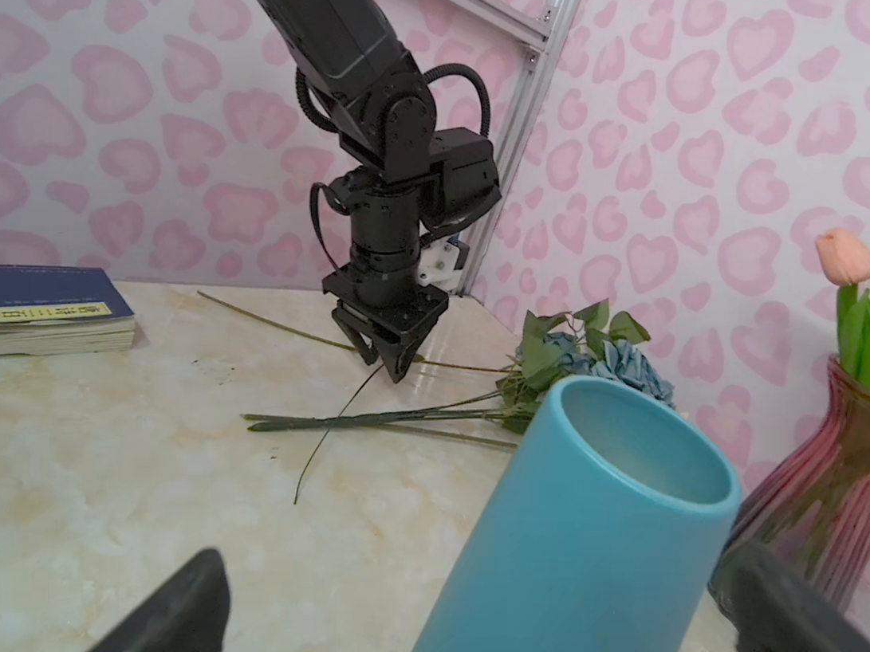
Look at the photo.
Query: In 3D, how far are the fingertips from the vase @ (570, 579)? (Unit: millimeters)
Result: Around 93 millimetres to the vase @ (570, 579).
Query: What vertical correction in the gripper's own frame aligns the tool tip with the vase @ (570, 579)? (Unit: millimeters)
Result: It's 72 millimetres down in the gripper's frame.
